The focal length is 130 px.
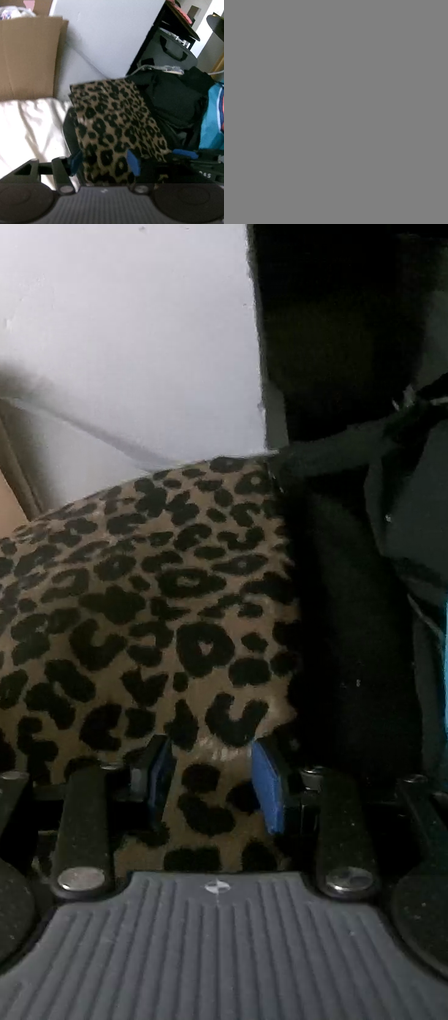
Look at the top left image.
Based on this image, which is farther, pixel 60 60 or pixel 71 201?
pixel 60 60

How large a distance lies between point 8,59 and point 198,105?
463mm

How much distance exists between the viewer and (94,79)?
332mm

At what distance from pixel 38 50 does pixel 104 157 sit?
0.226 m

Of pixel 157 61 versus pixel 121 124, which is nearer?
pixel 121 124

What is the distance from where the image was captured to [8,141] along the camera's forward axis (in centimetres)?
18.3

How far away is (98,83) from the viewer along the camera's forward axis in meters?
0.289

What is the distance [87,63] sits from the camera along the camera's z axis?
289 mm

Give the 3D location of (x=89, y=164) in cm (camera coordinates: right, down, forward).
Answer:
(-3.1, 7.1, 15.9)

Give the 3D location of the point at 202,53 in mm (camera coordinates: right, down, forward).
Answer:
(1276, -841, 1286)

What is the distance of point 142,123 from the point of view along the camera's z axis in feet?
0.883

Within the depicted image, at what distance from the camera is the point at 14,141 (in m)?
0.187

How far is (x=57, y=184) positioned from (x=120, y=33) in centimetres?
31.2

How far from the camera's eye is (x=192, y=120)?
0.294 metres

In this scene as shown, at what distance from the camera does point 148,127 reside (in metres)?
0.269

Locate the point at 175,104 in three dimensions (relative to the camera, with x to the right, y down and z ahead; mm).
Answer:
(194, -23, 347)

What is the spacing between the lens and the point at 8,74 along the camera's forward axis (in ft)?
0.628

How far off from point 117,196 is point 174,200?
0.029 m

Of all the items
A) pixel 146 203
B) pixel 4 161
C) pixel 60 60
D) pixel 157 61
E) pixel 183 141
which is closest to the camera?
pixel 146 203

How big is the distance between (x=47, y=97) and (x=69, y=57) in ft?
0.371

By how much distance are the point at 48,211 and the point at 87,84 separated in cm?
26.4

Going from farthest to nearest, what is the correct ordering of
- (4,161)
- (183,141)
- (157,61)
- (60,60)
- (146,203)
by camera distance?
(157,61) → (183,141) → (60,60) → (4,161) → (146,203)

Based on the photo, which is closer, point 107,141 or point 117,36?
point 107,141
